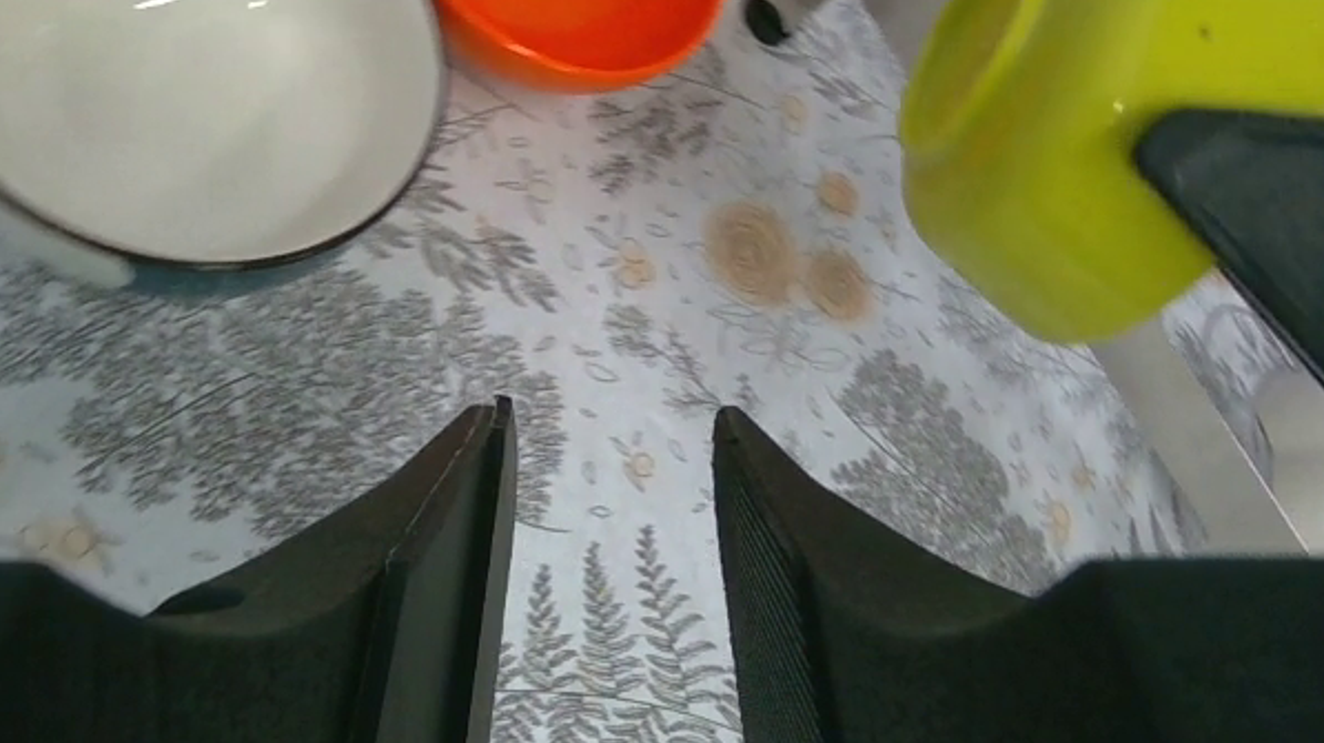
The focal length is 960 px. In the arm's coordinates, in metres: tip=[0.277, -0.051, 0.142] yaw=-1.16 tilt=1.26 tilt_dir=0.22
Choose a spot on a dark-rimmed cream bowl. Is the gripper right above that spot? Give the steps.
Dark-rimmed cream bowl: at (165, 32)
Going straight down, the gripper lands at: (366, 505)
Gap right in the image ≈ -0.069 m
Gap up in the image ≈ 0.124 m
Image right, in the arm's axes = (cos(yaw), sin(yaw)) = (cos(-1.16), sin(-1.16)) = (0.399, -0.917)
Image up, in the arm's axes = (-sin(yaw), cos(yaw)) = (0.917, 0.399)
Move = gap right × image right + gap up × image up = -0.069 × (0.399, -0.917) + 0.124 × (0.917, 0.399) = (0.086, 0.113) m
Goal = tip + move = (0.277, -0.051) + (0.086, 0.113) = (0.363, 0.062) m
Length of the move = √(0.086² + 0.113²) = 0.142 m
Lined up (within 0.02 m)? 0.142 ≥ 0.02, so no
